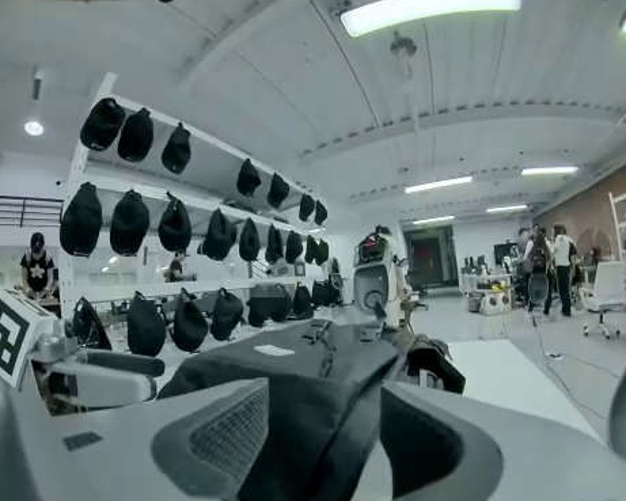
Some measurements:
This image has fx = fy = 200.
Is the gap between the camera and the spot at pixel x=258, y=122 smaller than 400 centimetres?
Yes.
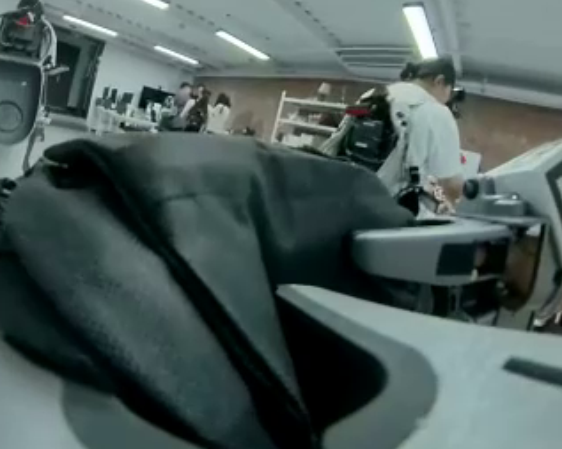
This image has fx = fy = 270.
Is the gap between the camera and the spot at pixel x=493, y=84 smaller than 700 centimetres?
Yes.
